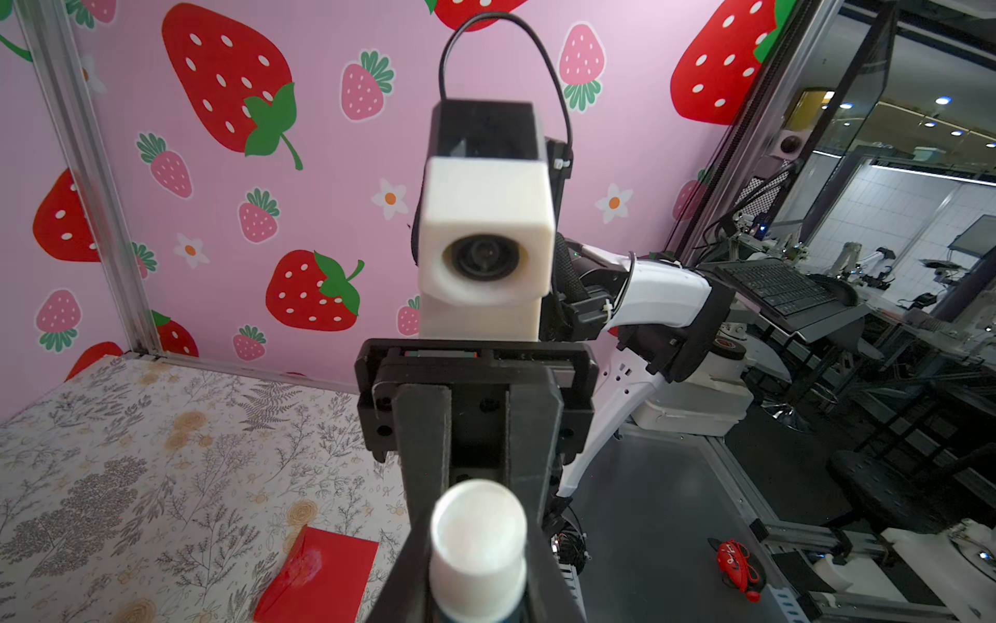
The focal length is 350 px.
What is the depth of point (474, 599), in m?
0.064
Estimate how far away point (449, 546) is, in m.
0.066
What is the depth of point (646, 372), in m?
0.417
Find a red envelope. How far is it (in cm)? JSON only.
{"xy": [316, 589], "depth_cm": 41.8}
